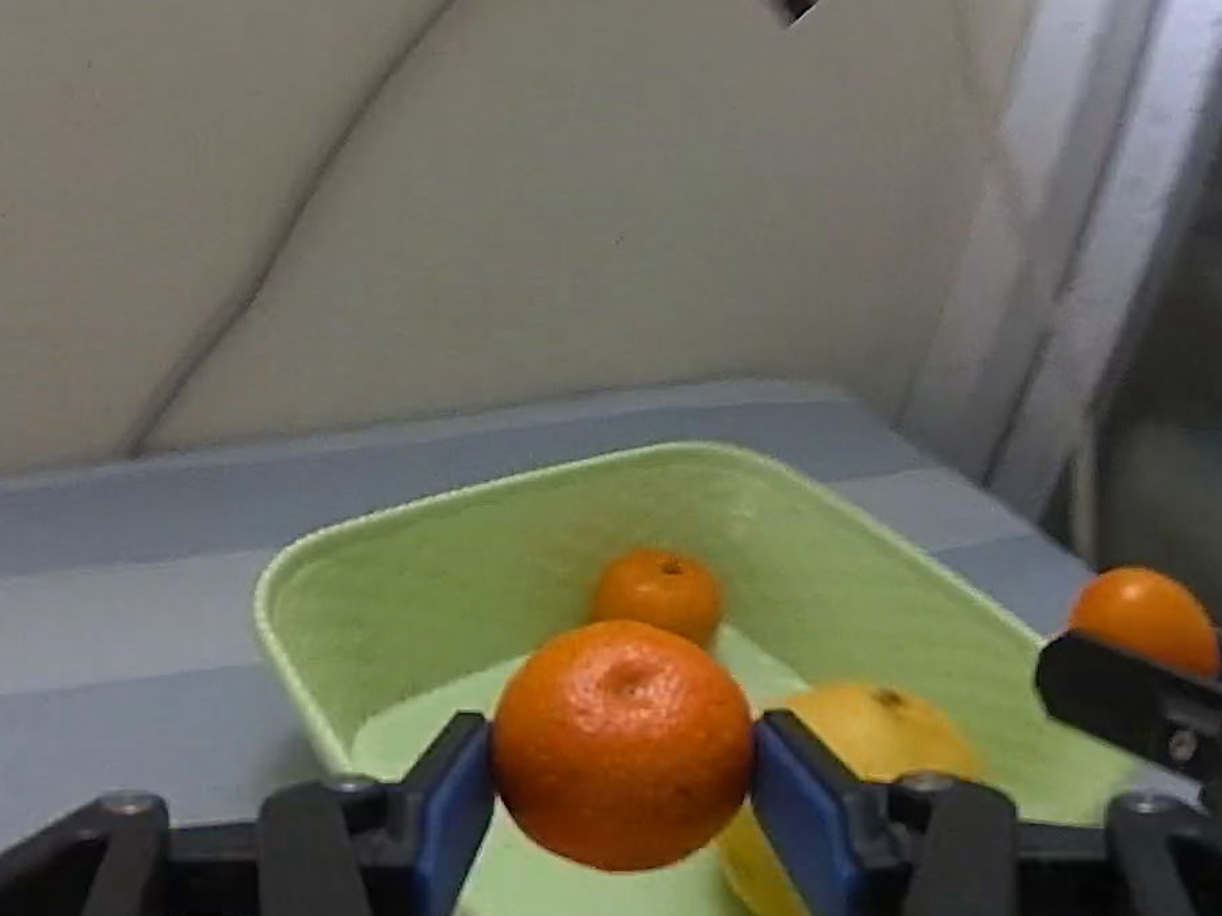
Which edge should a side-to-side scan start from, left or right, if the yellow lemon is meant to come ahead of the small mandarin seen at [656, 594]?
Right.
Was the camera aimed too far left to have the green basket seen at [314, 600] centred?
No.
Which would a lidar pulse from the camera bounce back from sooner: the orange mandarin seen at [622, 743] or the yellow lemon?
The orange mandarin.
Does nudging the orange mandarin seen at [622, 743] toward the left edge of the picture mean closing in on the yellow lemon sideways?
No.
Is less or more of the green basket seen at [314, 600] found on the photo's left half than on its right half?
More.
